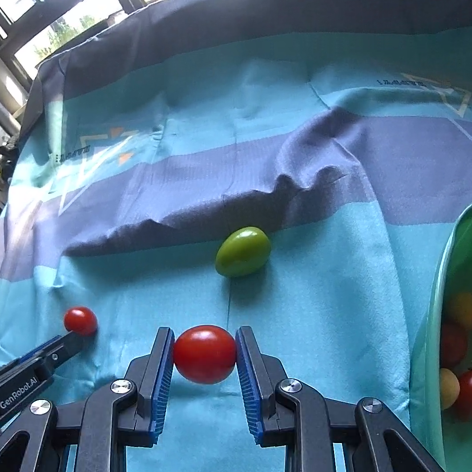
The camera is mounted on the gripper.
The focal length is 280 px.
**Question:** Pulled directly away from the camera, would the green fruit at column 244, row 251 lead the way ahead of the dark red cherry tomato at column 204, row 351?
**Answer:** yes

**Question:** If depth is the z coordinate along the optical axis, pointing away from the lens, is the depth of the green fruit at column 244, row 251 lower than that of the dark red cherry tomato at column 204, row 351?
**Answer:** no

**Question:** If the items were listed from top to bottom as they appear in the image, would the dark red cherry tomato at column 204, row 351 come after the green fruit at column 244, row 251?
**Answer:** yes

